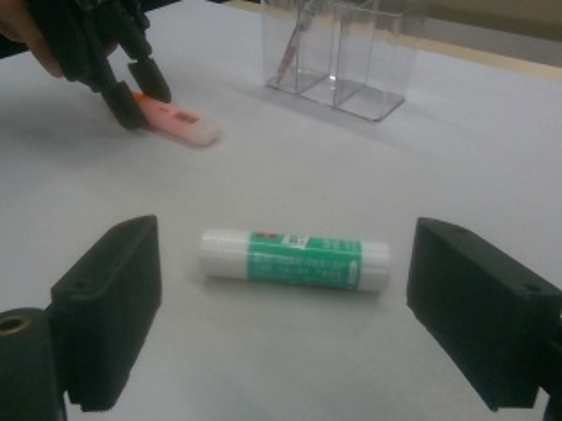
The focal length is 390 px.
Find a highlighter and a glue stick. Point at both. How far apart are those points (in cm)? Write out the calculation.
Highlighter: pixel (184, 125), depth ≈ 31.3 cm
Glue stick: pixel (254, 255), depth ≈ 19.7 cm
Gap across the image ≈ 10.7 cm
Depth gap = 31.3 - 19.7 = 11.6 cm
Distance = √(gap across the image² + depth gap²) = √(10.7² + 11.6²) = 15.8 cm
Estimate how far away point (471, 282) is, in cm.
7.7
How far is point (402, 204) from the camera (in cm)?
25.5
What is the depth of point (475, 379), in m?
0.077
